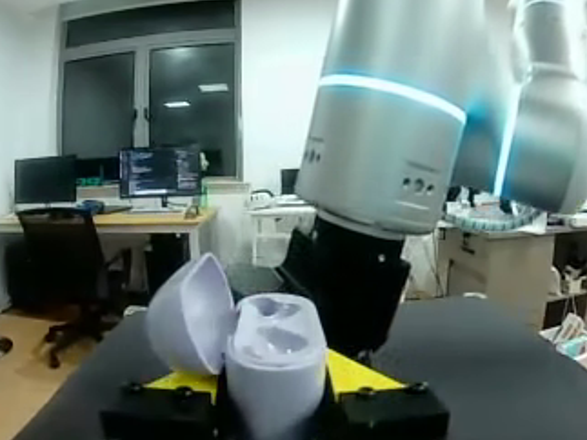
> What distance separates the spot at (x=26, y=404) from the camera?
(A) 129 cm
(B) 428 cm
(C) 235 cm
A
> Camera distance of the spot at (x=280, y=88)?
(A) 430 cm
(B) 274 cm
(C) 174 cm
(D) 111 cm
B
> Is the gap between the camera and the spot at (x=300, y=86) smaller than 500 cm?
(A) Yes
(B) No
A
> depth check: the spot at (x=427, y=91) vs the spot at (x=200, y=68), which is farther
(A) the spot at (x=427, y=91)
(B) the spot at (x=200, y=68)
B
